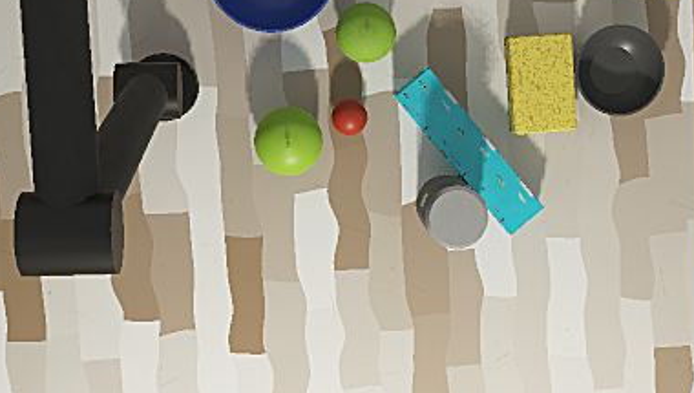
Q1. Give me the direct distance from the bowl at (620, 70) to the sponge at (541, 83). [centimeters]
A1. ~10 cm

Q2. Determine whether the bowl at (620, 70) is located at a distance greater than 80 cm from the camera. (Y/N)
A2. Y

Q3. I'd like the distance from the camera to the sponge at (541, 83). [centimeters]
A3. Its depth is about 136 cm.

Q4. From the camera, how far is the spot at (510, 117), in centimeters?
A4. Looks like 139 cm.

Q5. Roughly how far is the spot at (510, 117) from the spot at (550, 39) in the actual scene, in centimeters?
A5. My estimate is 10 cm.

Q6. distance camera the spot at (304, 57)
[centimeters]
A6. The depth is 139 cm.

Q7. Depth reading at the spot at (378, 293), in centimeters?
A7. The camera is 142 cm from the spot at (378, 293).

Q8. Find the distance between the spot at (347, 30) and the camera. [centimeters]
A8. Somewhere near 133 cm.

